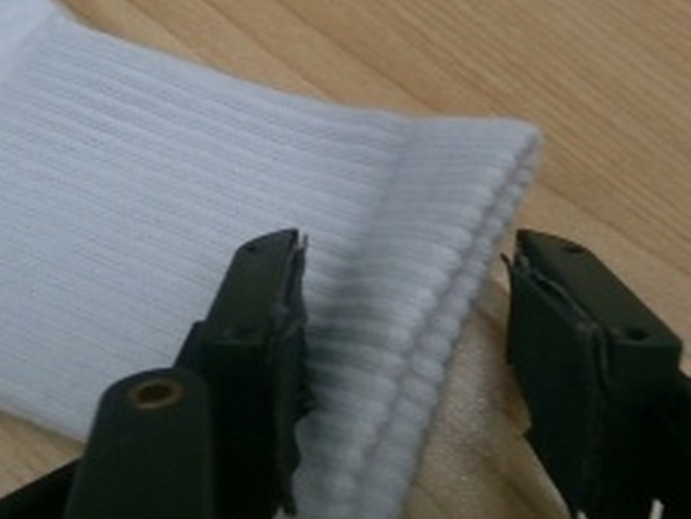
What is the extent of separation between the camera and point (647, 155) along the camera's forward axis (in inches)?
4.92

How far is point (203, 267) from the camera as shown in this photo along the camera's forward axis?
111mm

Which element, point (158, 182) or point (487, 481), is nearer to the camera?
point (487, 481)

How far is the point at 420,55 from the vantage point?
0.137 metres

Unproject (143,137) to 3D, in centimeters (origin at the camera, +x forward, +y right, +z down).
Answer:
(13.2, -4.1, -2.5)

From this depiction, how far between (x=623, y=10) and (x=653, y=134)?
0.100 ft

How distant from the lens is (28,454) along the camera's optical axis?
11.5 centimetres

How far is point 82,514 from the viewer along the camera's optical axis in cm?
5.3

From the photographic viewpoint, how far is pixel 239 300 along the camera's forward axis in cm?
7.8

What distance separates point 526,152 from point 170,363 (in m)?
0.062

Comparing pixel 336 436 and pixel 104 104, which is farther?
pixel 104 104

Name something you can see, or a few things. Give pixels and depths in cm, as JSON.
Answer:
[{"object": "ribbed cuff", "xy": [423, 294], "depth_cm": 9.0}]

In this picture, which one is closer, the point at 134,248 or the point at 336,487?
the point at 336,487

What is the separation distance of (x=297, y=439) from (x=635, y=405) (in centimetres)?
4.4

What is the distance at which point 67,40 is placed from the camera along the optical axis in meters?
0.142

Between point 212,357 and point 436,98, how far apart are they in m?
0.083

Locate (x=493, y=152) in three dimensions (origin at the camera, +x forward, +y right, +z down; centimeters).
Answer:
(9.7, 2.2, -1.6)

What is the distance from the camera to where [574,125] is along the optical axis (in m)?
0.128
